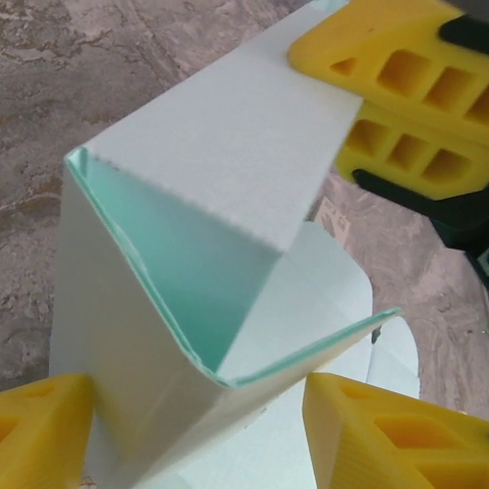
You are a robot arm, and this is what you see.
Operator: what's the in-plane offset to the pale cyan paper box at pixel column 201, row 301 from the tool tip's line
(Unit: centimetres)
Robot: right: 0.0 cm and up: 3.4 cm
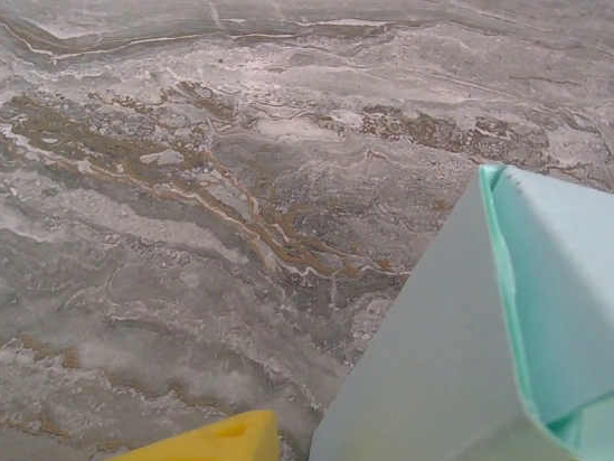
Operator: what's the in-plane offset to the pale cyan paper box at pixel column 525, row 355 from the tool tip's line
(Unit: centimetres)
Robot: right: 2.0 cm and up: 4.2 cm
